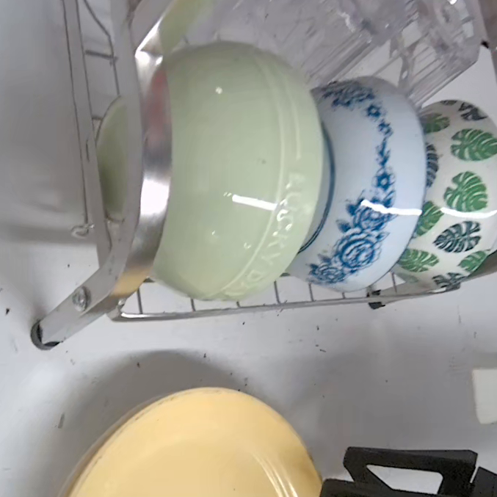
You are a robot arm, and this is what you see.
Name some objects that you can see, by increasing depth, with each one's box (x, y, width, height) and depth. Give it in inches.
- light green bowl: [97, 42, 227, 258]; 7.5 in
- blue and white bowl: [288, 78, 138, 214]; 9.7 in

